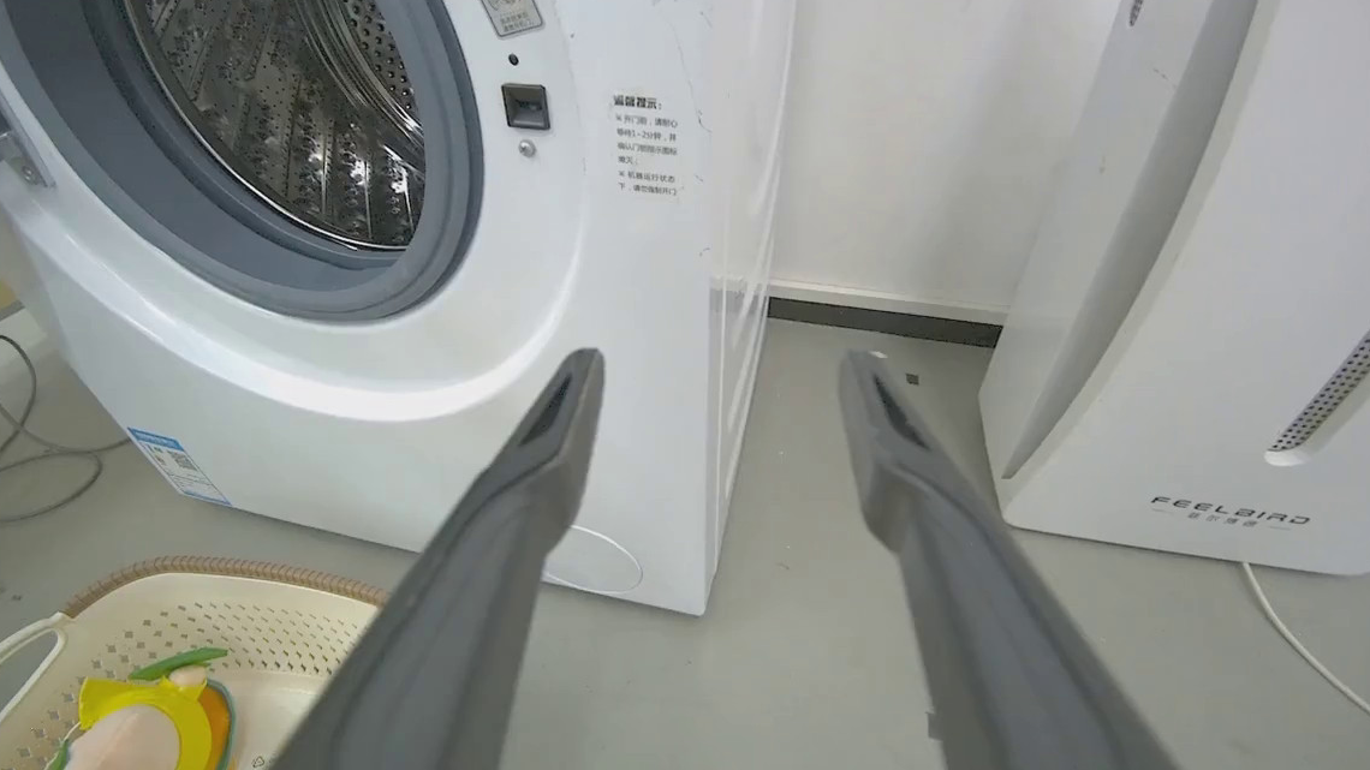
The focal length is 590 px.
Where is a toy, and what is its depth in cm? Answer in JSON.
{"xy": [143, 722], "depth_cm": 36.5}
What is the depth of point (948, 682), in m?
0.067
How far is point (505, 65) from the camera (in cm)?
29.0
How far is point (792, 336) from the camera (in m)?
0.947
